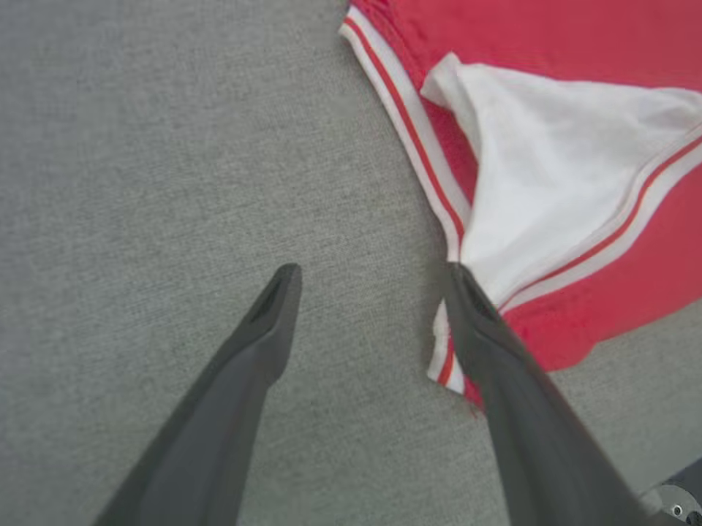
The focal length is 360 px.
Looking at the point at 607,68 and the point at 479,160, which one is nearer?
the point at 479,160

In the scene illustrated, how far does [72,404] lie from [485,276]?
0.530ft

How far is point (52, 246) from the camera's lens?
13.5cm

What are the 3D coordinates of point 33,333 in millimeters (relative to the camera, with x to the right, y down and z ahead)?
(-119, 26, 131)

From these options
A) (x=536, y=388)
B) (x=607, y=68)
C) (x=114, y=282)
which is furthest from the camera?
(x=607, y=68)

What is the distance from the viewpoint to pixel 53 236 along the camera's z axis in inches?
5.34

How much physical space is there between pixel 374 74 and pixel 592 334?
143mm

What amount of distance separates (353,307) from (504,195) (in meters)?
0.075

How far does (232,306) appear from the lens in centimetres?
13.9

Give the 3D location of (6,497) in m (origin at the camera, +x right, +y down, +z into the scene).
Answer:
(-0.126, 0.086, 0.126)

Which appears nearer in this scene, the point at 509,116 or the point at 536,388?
the point at 536,388

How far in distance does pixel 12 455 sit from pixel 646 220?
0.267m

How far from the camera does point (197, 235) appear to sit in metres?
0.140

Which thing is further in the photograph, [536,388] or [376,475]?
[376,475]

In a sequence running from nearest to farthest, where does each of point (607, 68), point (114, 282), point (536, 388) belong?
point (536, 388) → point (114, 282) → point (607, 68)

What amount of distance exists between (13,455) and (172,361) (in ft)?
0.215

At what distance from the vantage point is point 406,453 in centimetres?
14.5

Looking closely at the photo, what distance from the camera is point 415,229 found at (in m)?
0.149

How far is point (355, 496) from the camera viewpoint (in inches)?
5.58

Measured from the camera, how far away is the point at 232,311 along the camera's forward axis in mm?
139

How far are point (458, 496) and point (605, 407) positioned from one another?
0.077 meters

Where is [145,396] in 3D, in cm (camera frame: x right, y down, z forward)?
(-7.7, 5.0, 13.4)

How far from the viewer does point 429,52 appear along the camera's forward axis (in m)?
0.150
